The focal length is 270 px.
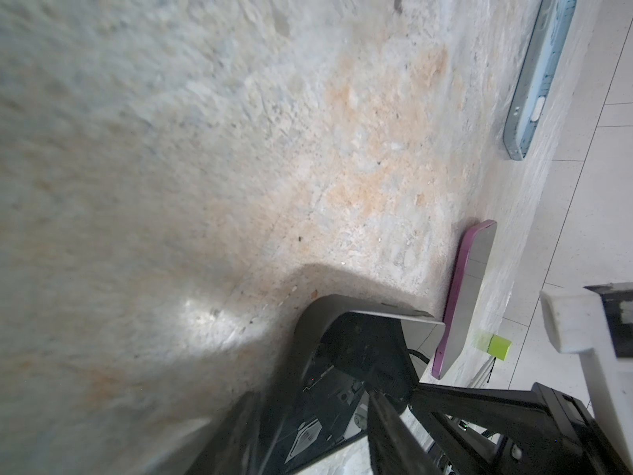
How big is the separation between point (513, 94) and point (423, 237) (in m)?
0.17

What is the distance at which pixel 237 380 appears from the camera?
0.284ft

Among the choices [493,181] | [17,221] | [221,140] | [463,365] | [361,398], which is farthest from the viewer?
[463,365]

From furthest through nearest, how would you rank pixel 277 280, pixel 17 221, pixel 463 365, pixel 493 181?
pixel 463 365, pixel 493 181, pixel 277 280, pixel 17 221

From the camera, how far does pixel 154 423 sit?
0.07m

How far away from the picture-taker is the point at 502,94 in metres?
0.22

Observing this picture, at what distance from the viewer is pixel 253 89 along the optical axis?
0.07 m

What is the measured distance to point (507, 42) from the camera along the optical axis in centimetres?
19.8

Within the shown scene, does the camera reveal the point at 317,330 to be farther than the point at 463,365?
No

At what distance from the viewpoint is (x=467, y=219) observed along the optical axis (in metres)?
0.23

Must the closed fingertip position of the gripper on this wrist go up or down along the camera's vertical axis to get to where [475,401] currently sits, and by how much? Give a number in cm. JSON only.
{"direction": "down", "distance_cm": 4.5}

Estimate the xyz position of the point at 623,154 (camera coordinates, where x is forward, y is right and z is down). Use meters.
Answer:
(0.504, 0.566, -0.141)

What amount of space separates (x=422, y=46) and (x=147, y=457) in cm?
17.3

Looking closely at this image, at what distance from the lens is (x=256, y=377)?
92 millimetres

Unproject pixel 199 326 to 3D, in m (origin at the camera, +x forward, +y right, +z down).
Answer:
(0.073, -0.033, 0.024)

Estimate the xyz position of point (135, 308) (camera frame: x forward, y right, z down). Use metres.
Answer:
(0.061, -0.042, 0.016)

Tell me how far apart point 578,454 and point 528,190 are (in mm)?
394

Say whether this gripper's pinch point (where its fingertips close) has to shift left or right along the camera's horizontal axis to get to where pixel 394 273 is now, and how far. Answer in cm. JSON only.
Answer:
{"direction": "right", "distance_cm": 4.6}

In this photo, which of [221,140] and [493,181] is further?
[493,181]

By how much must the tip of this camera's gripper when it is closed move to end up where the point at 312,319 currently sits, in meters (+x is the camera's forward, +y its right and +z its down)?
(0.009, 0.000, -0.027)

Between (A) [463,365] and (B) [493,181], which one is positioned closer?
(B) [493,181]

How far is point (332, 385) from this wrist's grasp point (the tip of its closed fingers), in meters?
0.03

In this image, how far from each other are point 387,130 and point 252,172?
69mm

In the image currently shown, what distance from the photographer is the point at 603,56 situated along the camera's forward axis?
0.53 m

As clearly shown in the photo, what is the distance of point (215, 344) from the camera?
3.06 inches

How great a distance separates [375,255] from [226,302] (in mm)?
79
